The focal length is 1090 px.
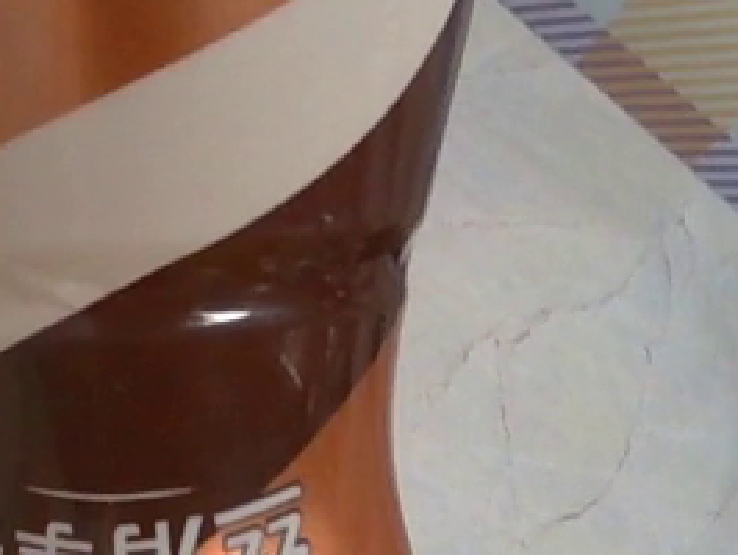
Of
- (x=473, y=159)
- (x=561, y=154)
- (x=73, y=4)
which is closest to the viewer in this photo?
(x=73, y=4)

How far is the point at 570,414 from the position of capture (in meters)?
0.419

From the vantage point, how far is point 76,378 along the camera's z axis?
6.1 centimetres

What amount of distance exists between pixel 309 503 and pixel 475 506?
31.0 centimetres

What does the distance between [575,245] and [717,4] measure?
0.204 metres

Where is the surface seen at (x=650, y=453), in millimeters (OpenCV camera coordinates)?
(102, 66, 427)

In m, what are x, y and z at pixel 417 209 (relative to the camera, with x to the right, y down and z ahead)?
(0.003, -0.004, 0.071)

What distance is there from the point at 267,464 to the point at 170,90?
0.023 m

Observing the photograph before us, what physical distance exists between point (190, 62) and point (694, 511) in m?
0.395

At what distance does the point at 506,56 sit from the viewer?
555 mm

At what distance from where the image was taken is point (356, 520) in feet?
0.231

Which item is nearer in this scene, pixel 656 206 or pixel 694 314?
pixel 694 314

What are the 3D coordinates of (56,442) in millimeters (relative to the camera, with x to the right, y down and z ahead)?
(-18, 10, 61)

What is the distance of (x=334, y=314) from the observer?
0.216 ft

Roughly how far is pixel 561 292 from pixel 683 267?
3.19 inches

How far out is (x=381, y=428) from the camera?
0.073m

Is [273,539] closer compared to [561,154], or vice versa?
[273,539]

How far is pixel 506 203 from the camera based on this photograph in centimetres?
48.1

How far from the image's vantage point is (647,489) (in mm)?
414

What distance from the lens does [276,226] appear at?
6.2cm

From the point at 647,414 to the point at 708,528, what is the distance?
4.7 cm

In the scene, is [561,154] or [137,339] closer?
[137,339]

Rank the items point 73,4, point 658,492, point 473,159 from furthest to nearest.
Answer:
point 473,159 > point 658,492 > point 73,4
